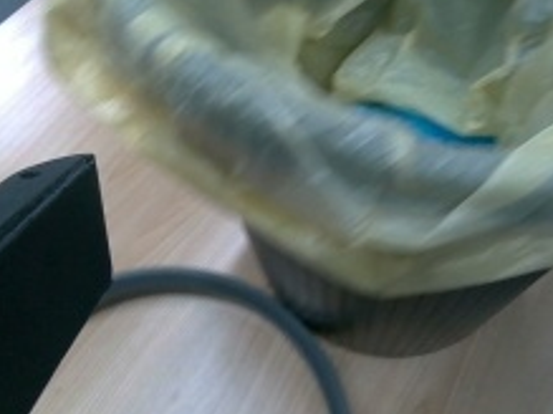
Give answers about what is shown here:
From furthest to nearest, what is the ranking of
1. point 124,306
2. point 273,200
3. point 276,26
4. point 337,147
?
point 124,306
point 276,26
point 273,200
point 337,147

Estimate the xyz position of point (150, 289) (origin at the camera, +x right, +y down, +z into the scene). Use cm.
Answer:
(-8.8, 5.8, 39.9)

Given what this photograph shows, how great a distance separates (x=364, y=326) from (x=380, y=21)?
0.596 feet

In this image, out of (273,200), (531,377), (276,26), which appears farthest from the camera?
(531,377)

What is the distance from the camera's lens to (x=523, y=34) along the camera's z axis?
0.273 meters

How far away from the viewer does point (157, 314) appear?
393mm

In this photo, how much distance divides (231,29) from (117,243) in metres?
0.228

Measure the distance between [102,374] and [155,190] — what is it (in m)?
0.143

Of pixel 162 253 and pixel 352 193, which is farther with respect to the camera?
pixel 162 253

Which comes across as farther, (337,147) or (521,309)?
(521,309)

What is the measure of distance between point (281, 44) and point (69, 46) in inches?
5.46

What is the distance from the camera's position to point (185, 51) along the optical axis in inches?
5.83

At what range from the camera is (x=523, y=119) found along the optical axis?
268mm

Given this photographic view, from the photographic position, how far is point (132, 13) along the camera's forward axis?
15.6 cm

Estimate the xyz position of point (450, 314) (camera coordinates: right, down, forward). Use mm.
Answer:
(86, 53, 264)

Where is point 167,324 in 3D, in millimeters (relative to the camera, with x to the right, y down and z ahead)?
(-74, 81, 390)

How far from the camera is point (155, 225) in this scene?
1.403ft

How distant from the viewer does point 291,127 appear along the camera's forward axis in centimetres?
14.1

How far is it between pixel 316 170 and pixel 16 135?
408mm

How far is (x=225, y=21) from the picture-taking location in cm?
24.5

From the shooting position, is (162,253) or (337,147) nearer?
(337,147)

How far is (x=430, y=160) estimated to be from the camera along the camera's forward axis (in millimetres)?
139

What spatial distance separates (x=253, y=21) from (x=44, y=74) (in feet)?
1.007
